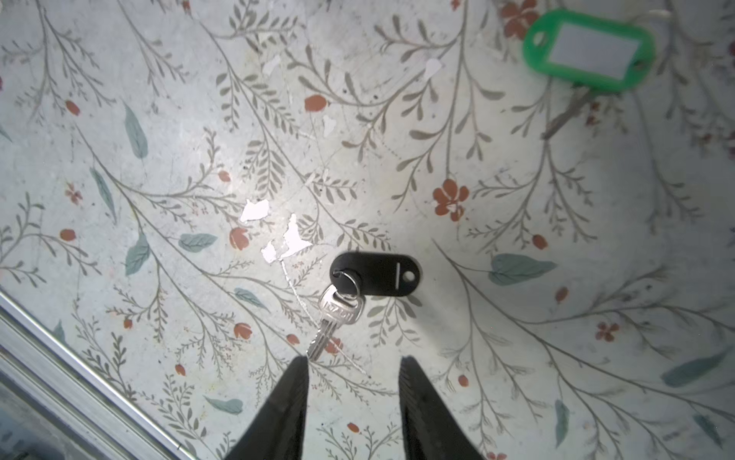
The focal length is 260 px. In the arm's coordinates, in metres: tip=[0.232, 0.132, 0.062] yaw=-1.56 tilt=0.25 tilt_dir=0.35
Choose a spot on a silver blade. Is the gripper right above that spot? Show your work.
Silver blade: pixel (321, 340)
Where the gripper would land: (359, 297)
Error right in the image ≈ -0.022 m
Error up in the image ≈ -0.029 m
Image right, in the arm's axes = (cos(yaw), sin(yaw)) = (cos(-1.56), sin(-1.56)) = (0.011, -1.000)
Image up, in the arm's axes = (-sin(yaw), cos(yaw)) = (1.000, 0.011)
Move = error right * image right + error up * image up = -0.022 * (0.011, -1.000) + (-0.029) * (1.000, 0.011) = (-0.029, 0.022) m
Target = tip + move = (0.232, 0.132) + (-0.029, 0.022) = (0.203, 0.154) m
Distance to move = sqrt((-0.029)^2 + 0.022^2) = 0.036 m
Lined up (within 0.02 m)? 0.036 >= 0.02, so no
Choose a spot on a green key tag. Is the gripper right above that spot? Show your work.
Green key tag: pixel (588, 50)
Where the gripper would land: (359, 297)
Error right in the image ≈ 0.094 m
Error up in the image ≈ 0.111 m
Image right, in the arm's axes = (cos(yaw), sin(yaw)) = (cos(-1.56), sin(-1.56)) = (0.011, -1.000)
Image up, in the arm's axes = (-sin(yaw), cos(yaw)) = (1.000, 0.011)
Move = error right * image right + error up * image up = 0.094 * (0.011, -1.000) + 0.111 * (1.000, 0.011) = (0.112, -0.093) m
Target = tip + move = (0.232, 0.132) + (0.112, -0.093) = (0.344, 0.039) m
Distance to move = sqrt(0.112^2 + (-0.093)^2) = 0.146 m
Lined up (within 0.02 m)? 0.146 >= 0.02, so no
